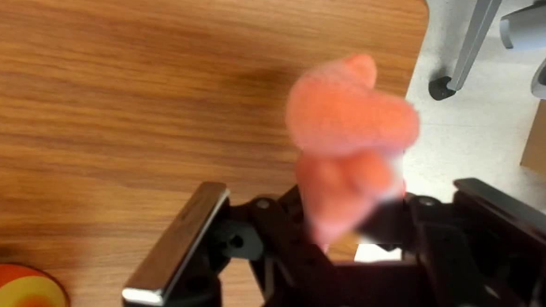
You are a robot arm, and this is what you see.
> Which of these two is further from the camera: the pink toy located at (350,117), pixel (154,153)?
pixel (154,153)
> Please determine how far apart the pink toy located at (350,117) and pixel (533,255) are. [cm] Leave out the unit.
6.9
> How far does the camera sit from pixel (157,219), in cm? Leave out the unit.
18.9
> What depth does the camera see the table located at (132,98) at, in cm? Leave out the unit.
16.1
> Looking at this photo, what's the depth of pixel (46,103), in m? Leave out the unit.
0.154
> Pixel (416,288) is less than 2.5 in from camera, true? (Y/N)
N
